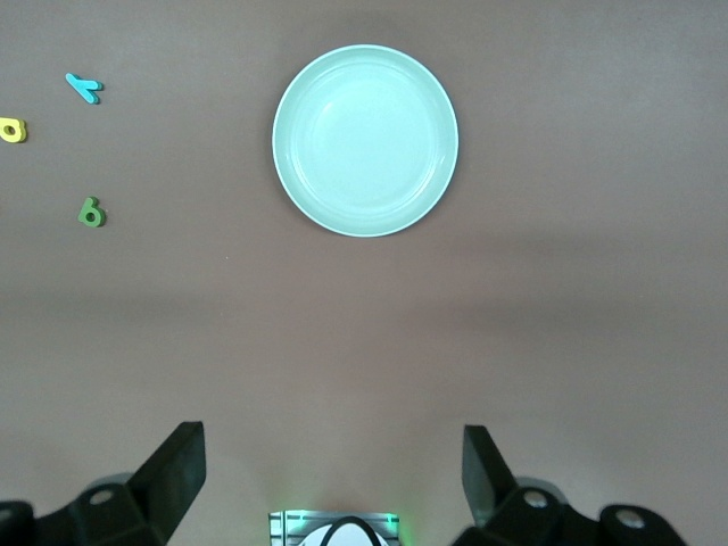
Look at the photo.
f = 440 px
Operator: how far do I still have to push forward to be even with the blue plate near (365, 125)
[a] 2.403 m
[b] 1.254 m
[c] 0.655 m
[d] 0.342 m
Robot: [d]
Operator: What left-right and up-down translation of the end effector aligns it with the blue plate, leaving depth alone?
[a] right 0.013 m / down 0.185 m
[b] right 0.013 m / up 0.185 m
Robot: [b]
